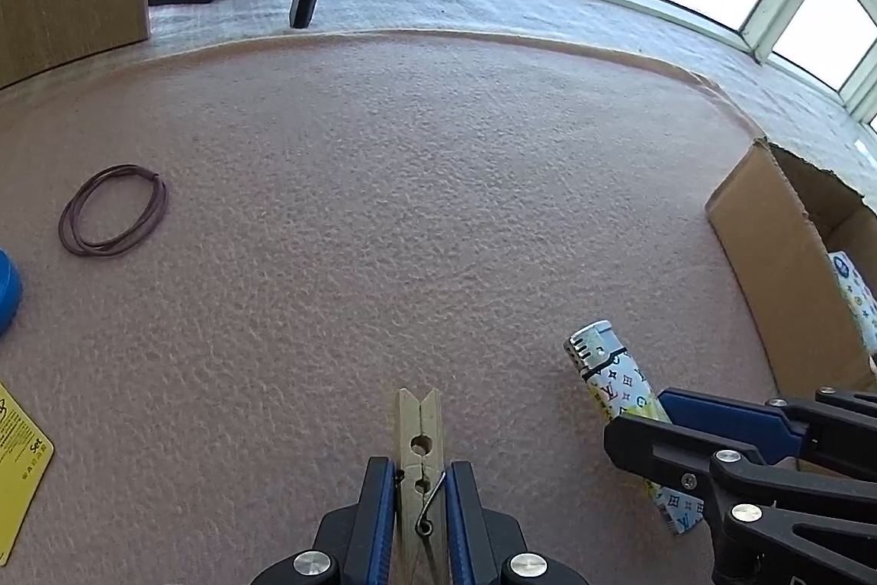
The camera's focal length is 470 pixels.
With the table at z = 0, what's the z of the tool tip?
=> 1.6 centimeters.
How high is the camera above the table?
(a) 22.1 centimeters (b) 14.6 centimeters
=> b
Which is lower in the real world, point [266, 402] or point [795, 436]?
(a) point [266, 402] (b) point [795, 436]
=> a
